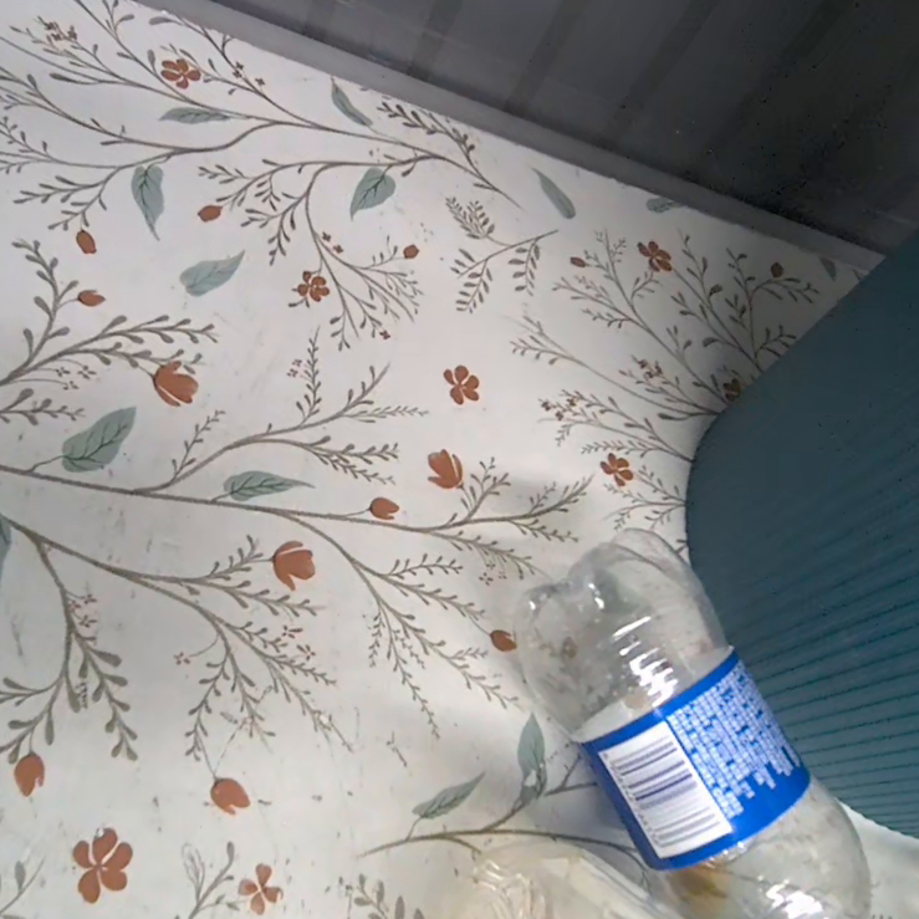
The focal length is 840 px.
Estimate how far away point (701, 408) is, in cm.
38.2
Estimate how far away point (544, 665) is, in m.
0.278
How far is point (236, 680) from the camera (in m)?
0.264
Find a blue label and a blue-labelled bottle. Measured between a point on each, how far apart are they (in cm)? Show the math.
Blue label: at (701, 774), depth ≈ 24.3 cm
Blue-labelled bottle: at (743, 836), depth ≈ 23.9 cm
Offset in the image plane ≈ 1.8 cm
Depth offset = 24.3 − 23.9 = 0.4 cm
Straight-line distance = √(offset in the image plane² + depth offset²) = √(1.8² + 0.4²) = 1.8 cm
